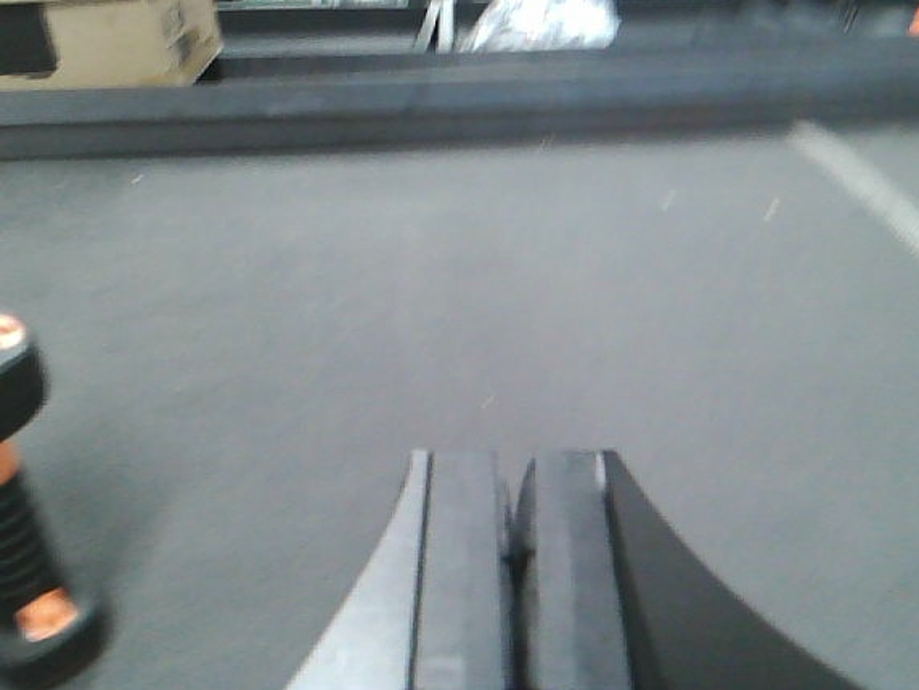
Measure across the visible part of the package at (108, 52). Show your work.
Physical size: about 8.6 cm
Endpoints: (101, 1), (113, 86)
Size in pixels = sqrt((113 - 101)^2 + (86 - 1)^2) = 86 px
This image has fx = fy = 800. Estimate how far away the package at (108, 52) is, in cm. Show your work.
Depth = focal length * physical size / size in pixels = 800 * 8.6 / 86 = 80.0 cm
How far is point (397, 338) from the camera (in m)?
0.568
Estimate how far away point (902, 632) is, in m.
0.360
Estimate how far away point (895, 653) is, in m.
0.352
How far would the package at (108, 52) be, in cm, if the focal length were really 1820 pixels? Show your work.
Depth = focal length * physical size / size in pixels = 1820 * 8.6 / 86 = 182.0 cm
